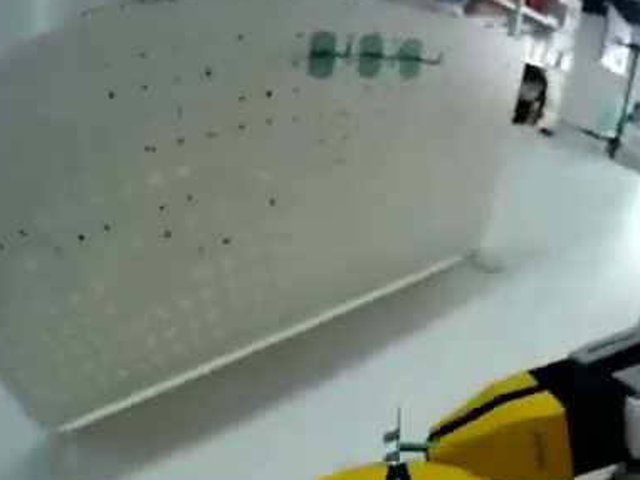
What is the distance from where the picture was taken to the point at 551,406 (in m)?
0.079

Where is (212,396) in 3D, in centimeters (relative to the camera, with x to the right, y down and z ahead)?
(-12.8, 16.9, 36.2)

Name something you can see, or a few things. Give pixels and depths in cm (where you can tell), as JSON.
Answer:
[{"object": "large white pegboard", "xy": [185, 187], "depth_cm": 29.2}, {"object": "thin pale mounting plate", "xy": [395, 452]}, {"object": "white table", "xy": [219, 455], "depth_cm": 30.2}]

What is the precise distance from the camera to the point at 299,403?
0.353 metres

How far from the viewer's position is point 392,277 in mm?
499

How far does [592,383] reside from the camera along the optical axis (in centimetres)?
8.1

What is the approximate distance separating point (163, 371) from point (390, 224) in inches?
12.86

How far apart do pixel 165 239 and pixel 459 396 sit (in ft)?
1.125

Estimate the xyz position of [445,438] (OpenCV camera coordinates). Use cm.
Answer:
(3.9, 6.4, 9.7)

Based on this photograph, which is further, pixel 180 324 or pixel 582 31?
pixel 582 31

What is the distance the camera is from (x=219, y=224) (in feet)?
1.069

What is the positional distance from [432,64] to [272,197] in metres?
0.228

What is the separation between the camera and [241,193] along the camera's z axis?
1.059 feet

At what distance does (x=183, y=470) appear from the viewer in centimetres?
28.5

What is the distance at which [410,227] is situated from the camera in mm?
467

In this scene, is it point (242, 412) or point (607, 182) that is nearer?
point (242, 412)

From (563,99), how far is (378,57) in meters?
4.898

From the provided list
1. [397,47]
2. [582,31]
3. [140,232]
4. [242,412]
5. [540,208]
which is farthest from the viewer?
[582,31]
